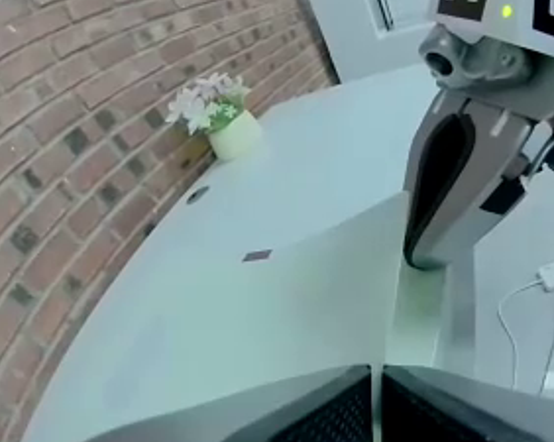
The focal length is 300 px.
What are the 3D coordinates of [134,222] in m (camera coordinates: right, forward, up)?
(-0.304, 0.648, -0.004)

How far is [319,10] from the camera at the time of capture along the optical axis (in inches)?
46.20

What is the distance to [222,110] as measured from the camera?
65.1cm

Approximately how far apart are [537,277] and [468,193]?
0.99 meters

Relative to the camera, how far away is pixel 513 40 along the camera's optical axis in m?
0.07

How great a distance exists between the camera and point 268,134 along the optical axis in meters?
0.76

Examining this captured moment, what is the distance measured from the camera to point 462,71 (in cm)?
12.0

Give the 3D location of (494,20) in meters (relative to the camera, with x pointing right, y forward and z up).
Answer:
(0.076, 0.079, 0.079)

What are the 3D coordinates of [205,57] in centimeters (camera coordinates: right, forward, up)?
(-22.4, 81.9, 45.7)

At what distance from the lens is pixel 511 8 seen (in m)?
0.07

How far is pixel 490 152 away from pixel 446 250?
6.0 cm

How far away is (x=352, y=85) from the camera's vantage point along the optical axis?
77.0 centimetres

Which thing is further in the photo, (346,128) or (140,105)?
(140,105)

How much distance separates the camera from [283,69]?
1.11 meters

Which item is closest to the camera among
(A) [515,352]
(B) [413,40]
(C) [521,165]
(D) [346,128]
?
(C) [521,165]

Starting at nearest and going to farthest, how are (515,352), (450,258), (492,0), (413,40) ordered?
(492,0) < (450,258) < (515,352) < (413,40)

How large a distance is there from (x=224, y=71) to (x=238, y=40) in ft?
0.50

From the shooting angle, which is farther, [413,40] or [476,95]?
[413,40]

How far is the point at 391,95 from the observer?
58.8cm

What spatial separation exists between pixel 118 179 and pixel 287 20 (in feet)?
3.23

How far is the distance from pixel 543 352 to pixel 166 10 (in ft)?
4.64

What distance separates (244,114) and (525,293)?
3.311 ft

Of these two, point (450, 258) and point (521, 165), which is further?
point (450, 258)
